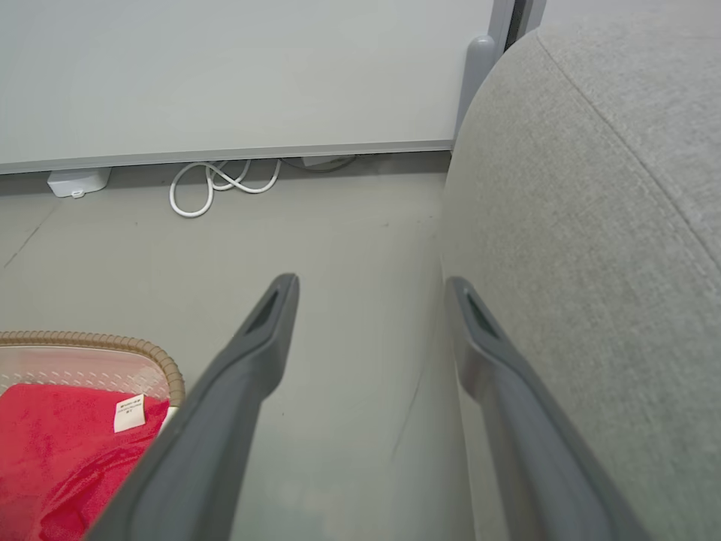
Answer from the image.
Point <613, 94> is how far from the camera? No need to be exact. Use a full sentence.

Point <613, 94> appears at a camera distance of 17 cm.

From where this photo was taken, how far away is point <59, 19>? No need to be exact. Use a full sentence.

Along the camera's viewing axis, point <59, 19> is 47 cm out.

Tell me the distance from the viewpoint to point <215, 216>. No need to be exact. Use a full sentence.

Point <215, 216> lies at roughly 64 cm from the camera.

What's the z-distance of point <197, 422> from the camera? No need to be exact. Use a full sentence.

The range from the camera to point <197, 422> is 6 cm.

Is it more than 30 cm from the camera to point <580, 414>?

no

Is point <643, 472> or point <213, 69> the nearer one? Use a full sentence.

Looking at point <643, 472> and point <213, 69>, what sits nearer the lens is point <643, 472>.

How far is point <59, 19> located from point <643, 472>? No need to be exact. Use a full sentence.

Measured in 3D, the distance from point <59, 19> to point <643, 472> is 72 cm.

